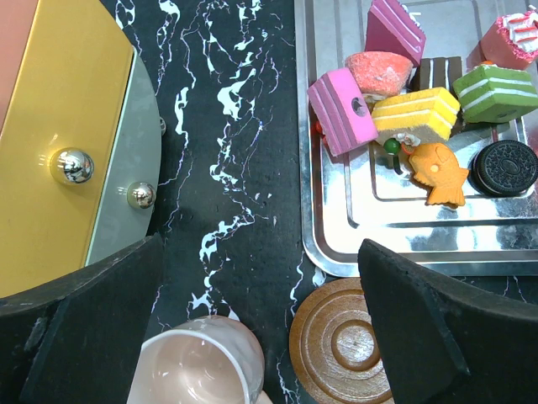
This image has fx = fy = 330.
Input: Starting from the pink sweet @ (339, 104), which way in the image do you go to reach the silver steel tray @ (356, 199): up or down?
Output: down
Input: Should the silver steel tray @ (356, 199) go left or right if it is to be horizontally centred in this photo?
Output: left
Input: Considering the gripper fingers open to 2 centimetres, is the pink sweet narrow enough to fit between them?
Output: no
